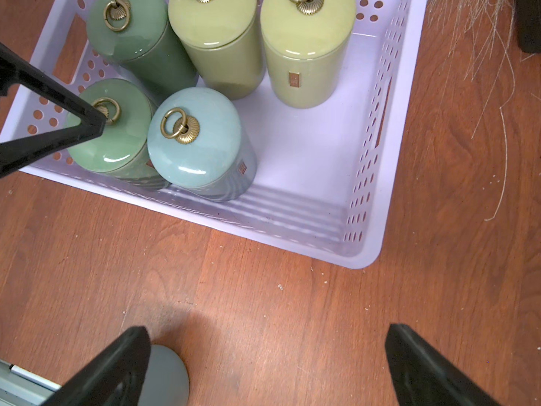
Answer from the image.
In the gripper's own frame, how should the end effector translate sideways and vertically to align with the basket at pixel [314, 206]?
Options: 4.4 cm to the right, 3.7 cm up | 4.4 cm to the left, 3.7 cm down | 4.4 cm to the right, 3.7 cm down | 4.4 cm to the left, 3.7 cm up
4.4 cm to the right, 3.7 cm down
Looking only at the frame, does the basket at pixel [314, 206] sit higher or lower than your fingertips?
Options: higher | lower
higher
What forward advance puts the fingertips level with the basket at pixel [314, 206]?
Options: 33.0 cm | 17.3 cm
17.3 cm
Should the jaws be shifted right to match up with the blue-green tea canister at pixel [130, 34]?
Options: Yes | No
No
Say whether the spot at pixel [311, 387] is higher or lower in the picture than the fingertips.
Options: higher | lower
lower
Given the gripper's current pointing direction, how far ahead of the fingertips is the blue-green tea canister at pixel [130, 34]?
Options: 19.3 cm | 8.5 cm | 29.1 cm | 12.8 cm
19.3 cm
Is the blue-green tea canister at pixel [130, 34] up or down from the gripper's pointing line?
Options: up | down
up
